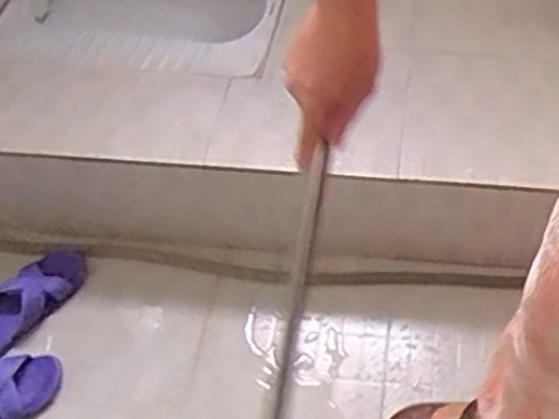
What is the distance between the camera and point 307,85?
0.550m

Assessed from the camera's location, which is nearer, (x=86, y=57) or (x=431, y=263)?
(x=431, y=263)

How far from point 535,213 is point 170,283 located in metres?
0.671

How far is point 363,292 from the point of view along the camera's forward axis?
1225 mm

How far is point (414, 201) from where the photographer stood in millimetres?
1100

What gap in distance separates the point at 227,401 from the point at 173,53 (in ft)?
2.034

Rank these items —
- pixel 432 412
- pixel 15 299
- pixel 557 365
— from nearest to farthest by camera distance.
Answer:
pixel 557 365 < pixel 432 412 < pixel 15 299

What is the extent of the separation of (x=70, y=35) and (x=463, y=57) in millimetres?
742

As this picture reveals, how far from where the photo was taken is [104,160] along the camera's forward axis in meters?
1.207

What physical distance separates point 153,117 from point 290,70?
71.0 centimetres

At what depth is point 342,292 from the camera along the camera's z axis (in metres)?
1.223

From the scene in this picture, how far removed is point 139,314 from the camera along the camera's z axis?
4.323 ft

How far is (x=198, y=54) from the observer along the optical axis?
1.344 m

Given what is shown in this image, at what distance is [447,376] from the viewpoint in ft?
3.752

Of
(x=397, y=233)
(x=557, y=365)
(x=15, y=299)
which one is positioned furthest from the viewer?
(x=15, y=299)

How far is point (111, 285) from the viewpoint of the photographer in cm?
137.5

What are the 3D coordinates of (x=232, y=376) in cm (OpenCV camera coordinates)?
(-6.9, 26.5, 121.1)

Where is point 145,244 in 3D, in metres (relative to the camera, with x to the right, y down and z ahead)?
(-0.237, 0.061, 1.389)

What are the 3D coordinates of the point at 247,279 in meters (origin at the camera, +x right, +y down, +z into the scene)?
(-0.052, 0.125, 1.345)

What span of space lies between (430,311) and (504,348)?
0.883 ft

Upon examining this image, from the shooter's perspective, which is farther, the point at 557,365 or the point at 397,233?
the point at 397,233

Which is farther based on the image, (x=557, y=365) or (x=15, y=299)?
(x=15, y=299)

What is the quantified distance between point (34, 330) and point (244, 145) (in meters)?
0.469
